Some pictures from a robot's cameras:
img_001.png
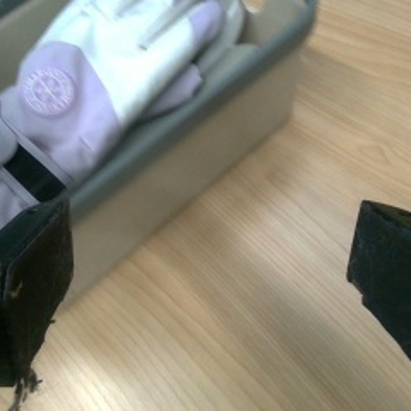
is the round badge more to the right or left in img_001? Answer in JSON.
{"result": "left"}

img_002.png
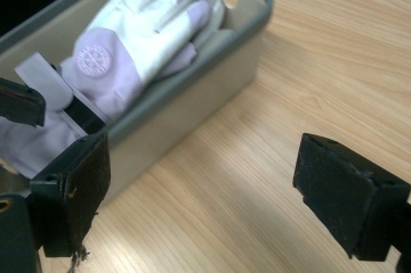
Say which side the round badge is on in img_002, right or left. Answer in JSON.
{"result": "left"}

